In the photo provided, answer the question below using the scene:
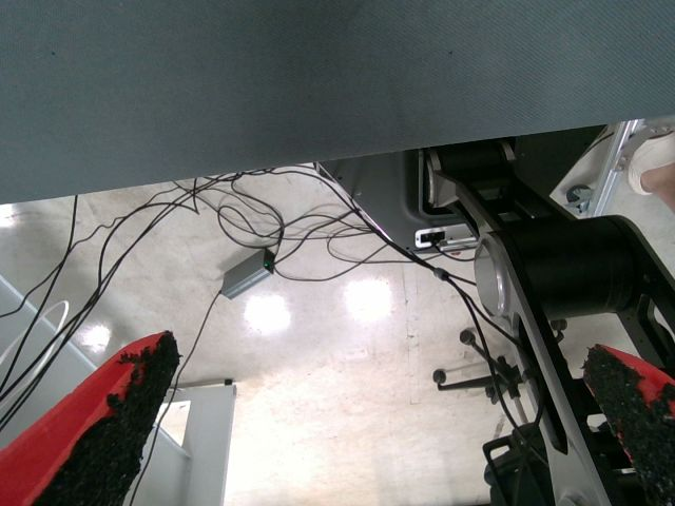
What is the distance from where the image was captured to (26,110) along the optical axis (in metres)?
0.17

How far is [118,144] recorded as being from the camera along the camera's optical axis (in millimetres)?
179

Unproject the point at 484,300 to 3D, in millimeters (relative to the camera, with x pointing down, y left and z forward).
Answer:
(60, -190, 557)

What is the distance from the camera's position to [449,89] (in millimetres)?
175

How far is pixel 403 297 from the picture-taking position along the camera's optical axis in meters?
1.57

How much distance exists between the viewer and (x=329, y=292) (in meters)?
1.52

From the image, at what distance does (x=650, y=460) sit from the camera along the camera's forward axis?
2.93 inches

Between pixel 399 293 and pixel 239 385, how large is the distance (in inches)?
35.59

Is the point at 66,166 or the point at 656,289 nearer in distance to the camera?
the point at 66,166

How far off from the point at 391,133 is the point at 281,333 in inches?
60.94

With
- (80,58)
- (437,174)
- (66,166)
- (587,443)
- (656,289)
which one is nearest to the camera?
(80,58)

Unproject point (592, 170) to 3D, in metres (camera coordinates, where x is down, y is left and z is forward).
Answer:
(-0.259, -0.739, 1.212)

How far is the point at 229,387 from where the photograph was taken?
1862mm

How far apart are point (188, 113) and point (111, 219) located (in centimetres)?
123.4

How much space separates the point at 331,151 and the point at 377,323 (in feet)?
4.97

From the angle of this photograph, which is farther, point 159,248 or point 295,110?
point 159,248

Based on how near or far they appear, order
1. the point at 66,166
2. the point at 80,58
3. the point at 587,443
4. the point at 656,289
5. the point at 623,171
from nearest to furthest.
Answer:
the point at 80,58 → the point at 66,166 → the point at 587,443 → the point at 656,289 → the point at 623,171

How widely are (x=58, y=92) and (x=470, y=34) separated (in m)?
0.17

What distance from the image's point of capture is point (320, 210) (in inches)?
50.41

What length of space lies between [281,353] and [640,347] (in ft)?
4.78

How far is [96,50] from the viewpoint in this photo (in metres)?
0.15

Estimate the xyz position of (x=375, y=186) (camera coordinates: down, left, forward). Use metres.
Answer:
(-0.151, -0.067, 0.874)

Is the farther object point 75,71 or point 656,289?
point 656,289
